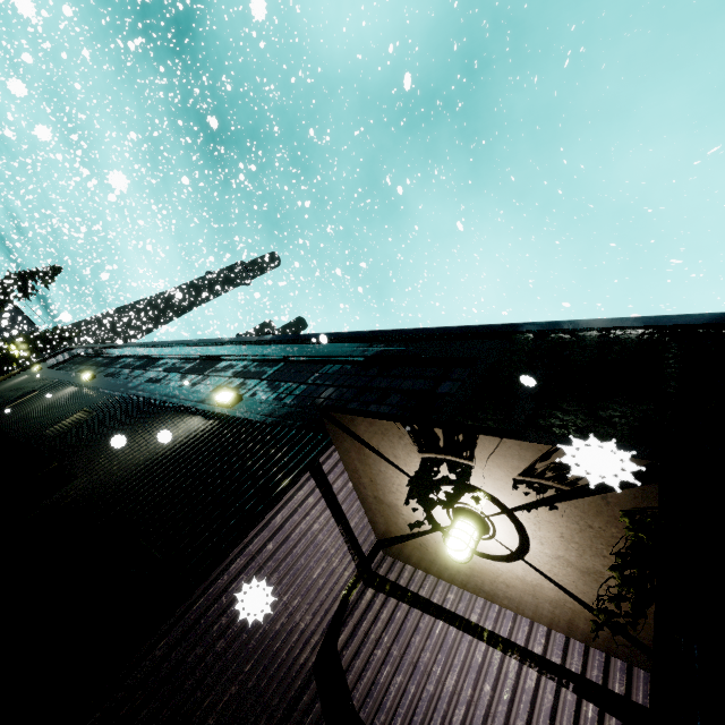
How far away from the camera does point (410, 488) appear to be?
10.4 feet

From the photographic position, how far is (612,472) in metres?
0.59

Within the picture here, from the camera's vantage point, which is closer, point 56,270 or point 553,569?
point 553,569

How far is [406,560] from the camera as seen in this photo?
15.8ft

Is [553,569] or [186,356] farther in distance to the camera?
[186,356]

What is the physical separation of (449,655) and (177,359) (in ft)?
34.8

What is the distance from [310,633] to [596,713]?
277 cm

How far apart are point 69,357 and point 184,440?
60.2ft

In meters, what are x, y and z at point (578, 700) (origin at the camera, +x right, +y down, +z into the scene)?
(1.91, 2.99, 3.21)

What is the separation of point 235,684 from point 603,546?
348 centimetres

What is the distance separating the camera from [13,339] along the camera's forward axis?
1994 inches

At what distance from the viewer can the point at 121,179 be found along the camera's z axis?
295 centimetres

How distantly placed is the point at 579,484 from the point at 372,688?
314cm

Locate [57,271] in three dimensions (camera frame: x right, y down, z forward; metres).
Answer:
(-43.24, -12.92, 51.34)

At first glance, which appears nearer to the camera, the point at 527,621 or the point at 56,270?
the point at 527,621

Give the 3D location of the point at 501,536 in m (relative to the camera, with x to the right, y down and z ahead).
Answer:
(1.31, 1.64, 3.42)

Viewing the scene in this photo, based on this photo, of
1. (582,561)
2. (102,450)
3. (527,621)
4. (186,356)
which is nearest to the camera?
(582,561)

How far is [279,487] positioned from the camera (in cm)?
395

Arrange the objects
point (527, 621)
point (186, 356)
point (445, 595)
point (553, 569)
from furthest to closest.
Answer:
1. point (186, 356)
2. point (445, 595)
3. point (527, 621)
4. point (553, 569)

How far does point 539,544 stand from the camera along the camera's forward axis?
3168 mm

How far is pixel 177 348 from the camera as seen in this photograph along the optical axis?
12164 millimetres

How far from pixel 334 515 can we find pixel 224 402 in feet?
10.1

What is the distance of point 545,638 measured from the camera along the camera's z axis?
12.1ft
